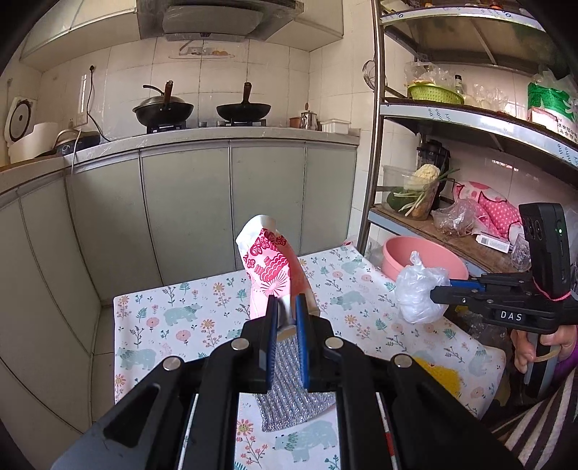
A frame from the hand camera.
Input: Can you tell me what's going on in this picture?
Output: In a kitchen, a gripper in the foreground holds a pink and white patterned item over a floral-covered table, while another robot arm on the right holds a white plastic bag.
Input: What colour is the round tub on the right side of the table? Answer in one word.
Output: Pink
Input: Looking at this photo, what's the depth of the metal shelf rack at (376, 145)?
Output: 679 mm or so.
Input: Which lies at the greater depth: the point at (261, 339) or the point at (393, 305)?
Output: Farther: the point at (393, 305)
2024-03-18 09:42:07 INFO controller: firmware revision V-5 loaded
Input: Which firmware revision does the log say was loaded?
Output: The log says firmware revision V-5 was loaded.
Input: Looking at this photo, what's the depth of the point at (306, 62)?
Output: Around 1336 mm.
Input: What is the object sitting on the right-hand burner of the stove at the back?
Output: A black frying pan
